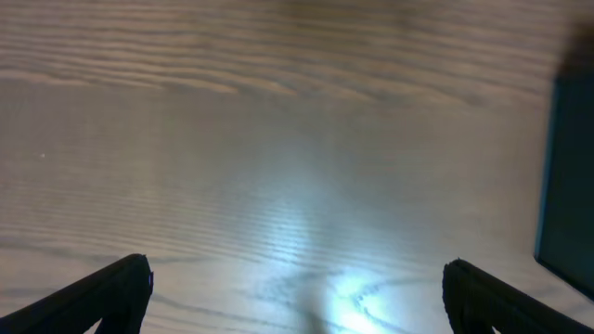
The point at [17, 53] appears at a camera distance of 12.4 inches.
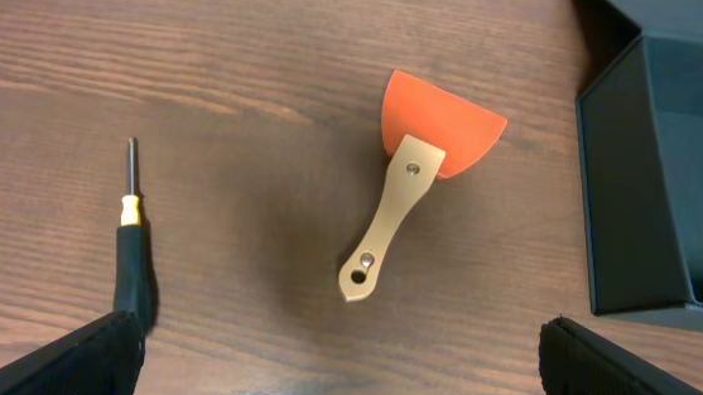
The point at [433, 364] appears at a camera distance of 10.6 inches.
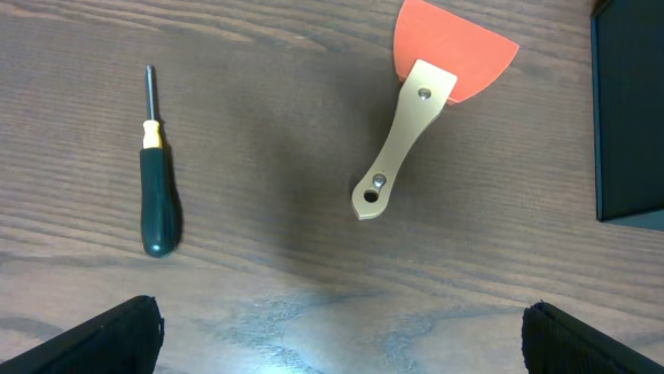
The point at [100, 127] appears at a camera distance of 11.4 inches.
